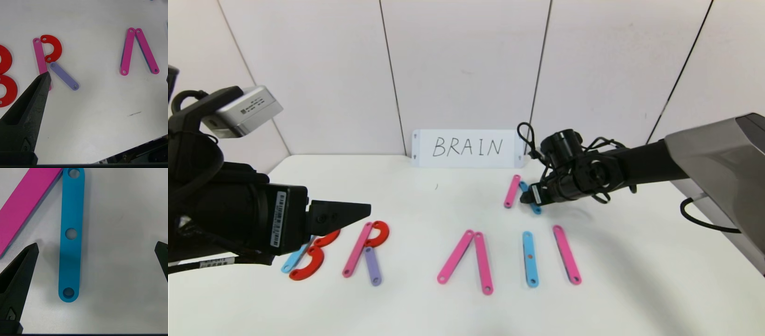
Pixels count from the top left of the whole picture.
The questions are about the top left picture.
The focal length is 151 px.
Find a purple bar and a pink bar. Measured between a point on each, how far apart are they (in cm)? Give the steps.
Purple bar: at (63, 76), depth ≈ 35.1 cm
Pink bar: at (40, 59), depth ≈ 34.9 cm
Difference in the image plane ≈ 6.6 cm
Depth difference = 35.1 - 34.9 = 0.2 cm
Distance = sqrt(difference in the image plane^2 + depth difference^2) = sqrt(6.6^2 + 0.2^2) = 6.6 cm
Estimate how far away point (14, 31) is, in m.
0.354
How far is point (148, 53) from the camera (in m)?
0.393
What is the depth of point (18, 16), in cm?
36.2
